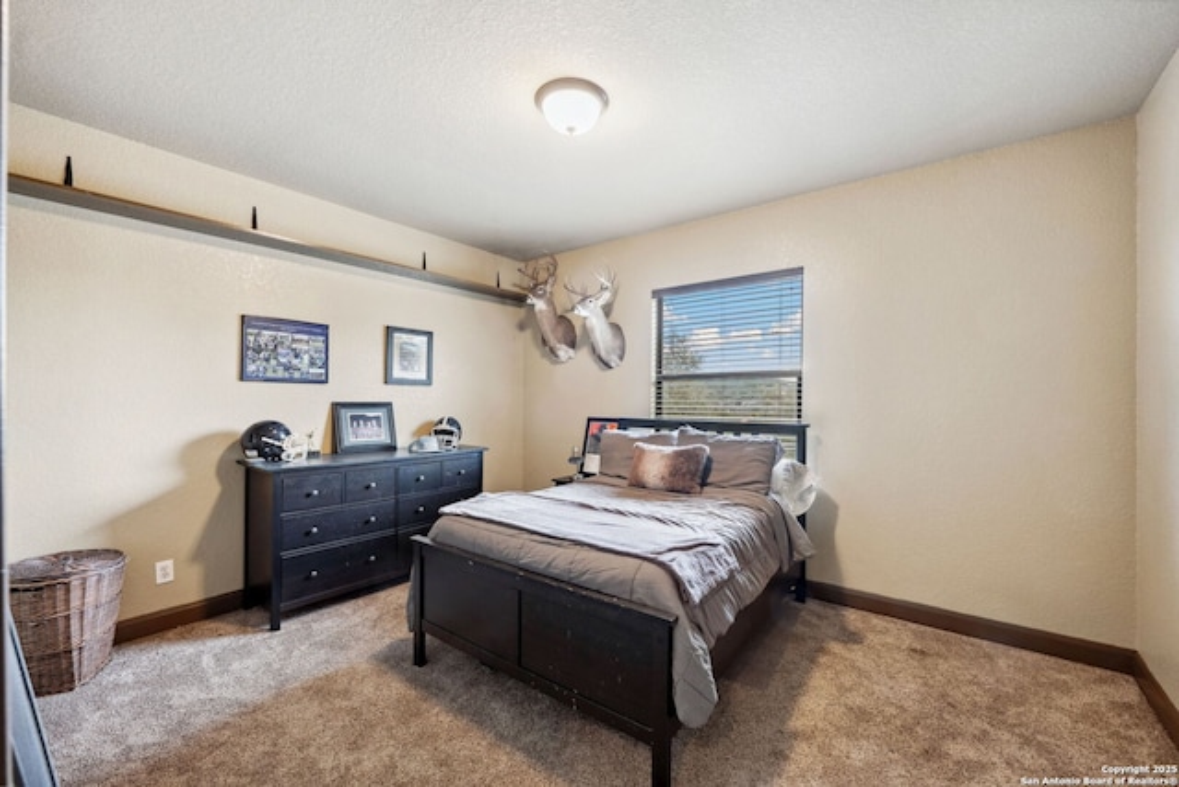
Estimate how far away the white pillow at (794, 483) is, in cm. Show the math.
Edge pixels: (794, 459), (794, 517)
Real size ≈ 35.4 cm
Apparent size = 517 − 459 = 58 px
Focal length ≈ 500 px
Distance = focal length × real size / apparent size = 500 × 35.4 / 58 = 305.2 cm
